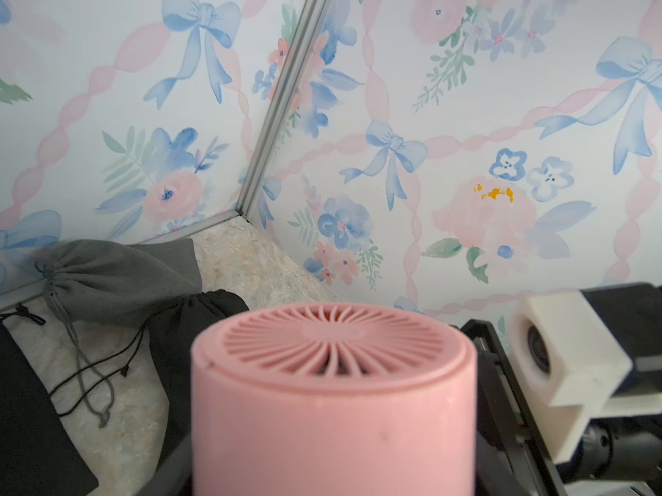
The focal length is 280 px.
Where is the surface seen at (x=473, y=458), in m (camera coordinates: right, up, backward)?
(0.039, -0.053, -0.074)

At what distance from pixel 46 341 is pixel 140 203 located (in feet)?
0.807

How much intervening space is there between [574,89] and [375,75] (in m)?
0.345

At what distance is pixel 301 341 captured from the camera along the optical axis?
7.4 centimetres

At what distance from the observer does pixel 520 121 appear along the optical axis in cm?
50.7

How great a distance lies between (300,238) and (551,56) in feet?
2.067

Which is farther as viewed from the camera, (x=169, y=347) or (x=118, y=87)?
(x=118, y=87)

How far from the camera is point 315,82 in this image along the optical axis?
0.639m

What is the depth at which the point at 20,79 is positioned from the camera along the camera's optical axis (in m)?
0.295

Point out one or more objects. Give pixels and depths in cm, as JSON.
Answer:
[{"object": "grey pouch", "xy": [119, 279], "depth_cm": 40.0}]

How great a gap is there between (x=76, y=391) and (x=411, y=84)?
71.5 cm

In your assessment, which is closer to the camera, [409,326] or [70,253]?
[409,326]

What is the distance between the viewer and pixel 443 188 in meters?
0.602

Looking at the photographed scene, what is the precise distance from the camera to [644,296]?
0.084m

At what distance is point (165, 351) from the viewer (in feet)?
1.162

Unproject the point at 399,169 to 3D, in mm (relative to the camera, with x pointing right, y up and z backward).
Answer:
(154, 164, -627)

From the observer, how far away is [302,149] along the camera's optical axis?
708 millimetres

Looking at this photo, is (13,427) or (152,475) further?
(13,427)
